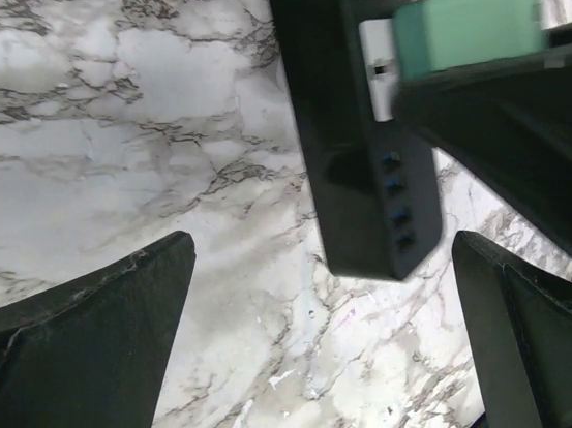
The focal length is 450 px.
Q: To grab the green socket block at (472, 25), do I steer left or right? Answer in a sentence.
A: Relative to the gripper, the green socket block at (472, 25) is on the right.
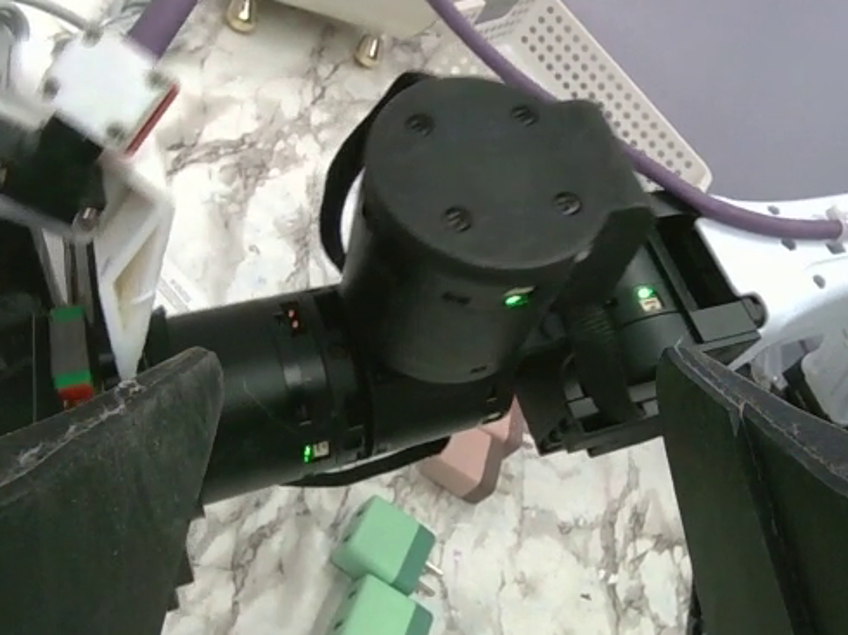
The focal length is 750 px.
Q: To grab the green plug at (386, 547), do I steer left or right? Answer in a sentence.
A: Relative to the gripper, the green plug at (386, 547) is on the left.
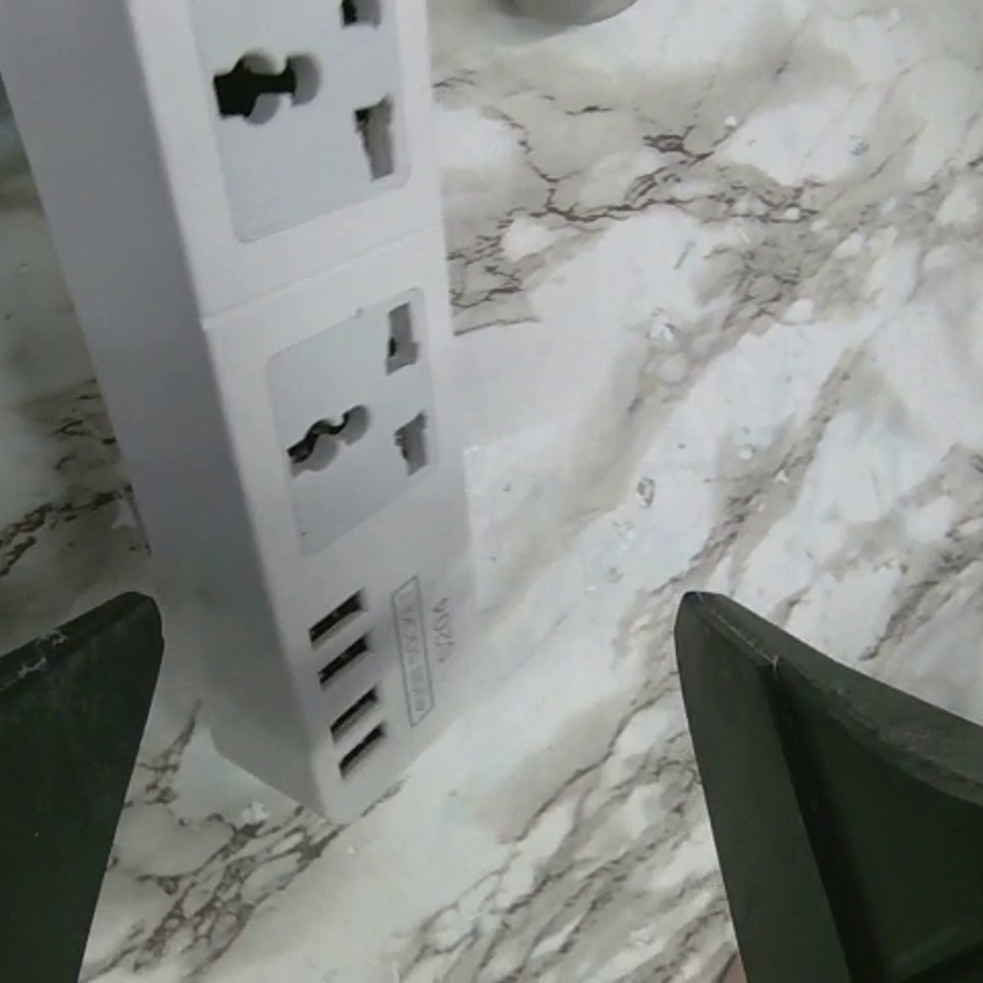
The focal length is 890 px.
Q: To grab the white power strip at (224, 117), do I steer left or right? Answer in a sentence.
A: Relative to the gripper, the white power strip at (224, 117) is on the left.
